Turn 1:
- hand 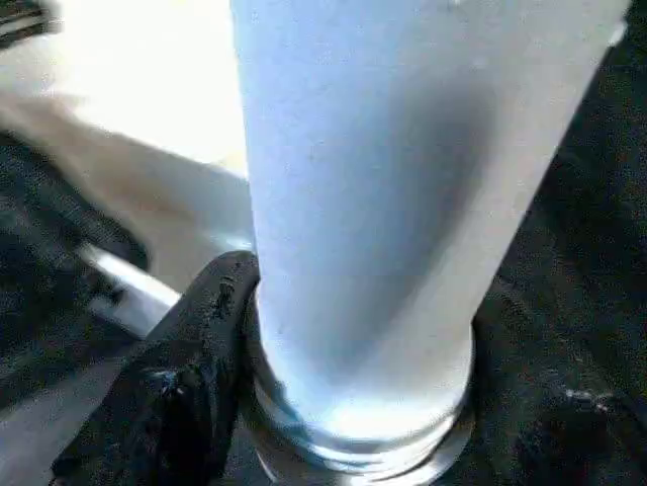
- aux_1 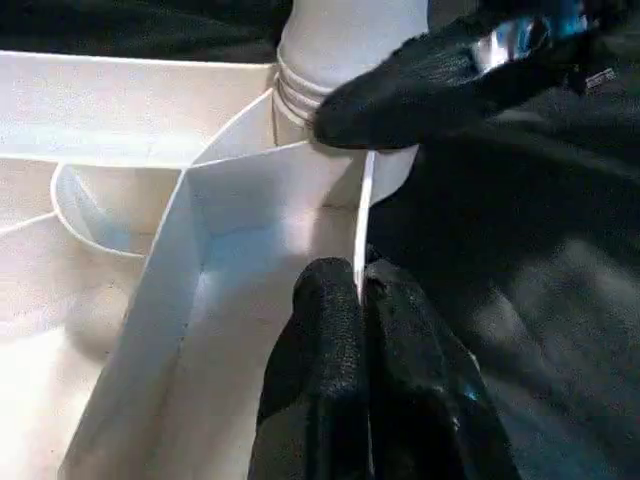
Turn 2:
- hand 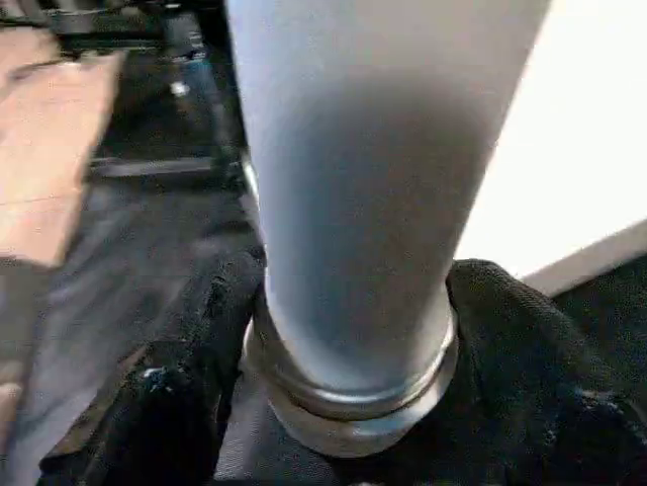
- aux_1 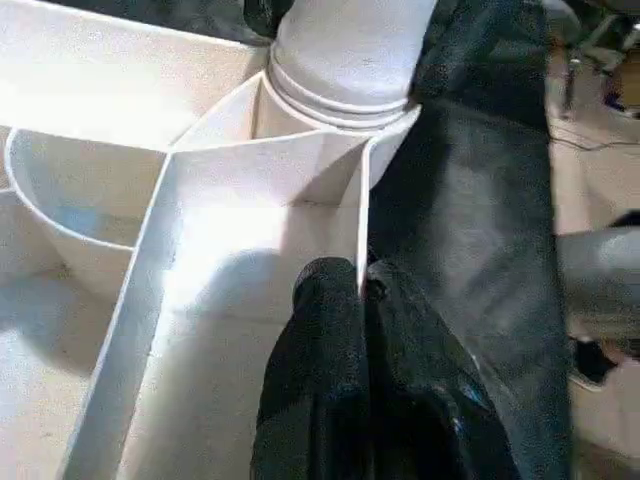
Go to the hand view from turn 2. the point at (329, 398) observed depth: 88 millimeters
